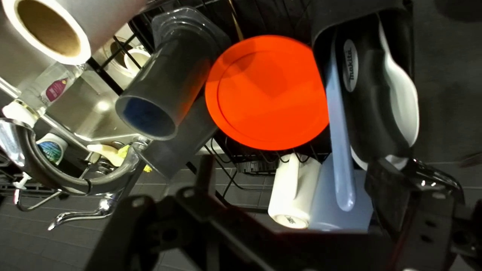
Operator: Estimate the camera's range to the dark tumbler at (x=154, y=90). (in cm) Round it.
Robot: Approximately 26 cm
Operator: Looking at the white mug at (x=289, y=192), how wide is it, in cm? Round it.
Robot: Approximately 7 cm
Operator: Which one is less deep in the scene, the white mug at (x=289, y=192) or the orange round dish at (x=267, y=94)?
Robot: The orange round dish
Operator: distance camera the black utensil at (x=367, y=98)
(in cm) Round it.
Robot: Approximately 19 cm
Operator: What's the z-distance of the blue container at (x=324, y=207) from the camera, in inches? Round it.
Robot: Approximately 15 in
